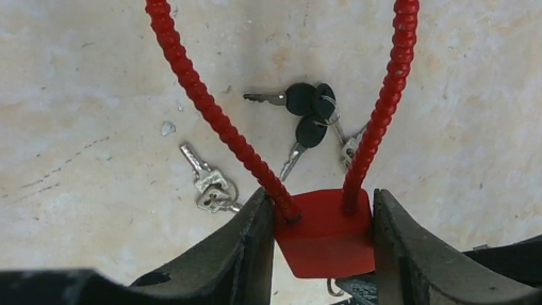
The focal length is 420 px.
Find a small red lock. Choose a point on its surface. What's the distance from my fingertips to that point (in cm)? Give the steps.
Where the fingertips would meet: at (326, 200), depth ≈ 14.9 cm
Small red lock: at (329, 244), depth ≈ 14.0 cm
Ahead = object depth - fingertip depth = 14.0 - 14.9 = -0.9 cm
Right of the fingertips ≈ 0.1 cm
Down from the fingertips ≈ 1.4 cm
Straight-line distance = sqrt(ahead^2 + right^2 + down^2) = sqrt((-0.9)^2 + 0.1^2 + 1.4^2) = 1.7 cm
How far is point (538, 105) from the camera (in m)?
0.444
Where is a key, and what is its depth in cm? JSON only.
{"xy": [310, 132], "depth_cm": 29.5}
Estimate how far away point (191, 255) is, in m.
0.088
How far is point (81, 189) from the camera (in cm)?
23.2
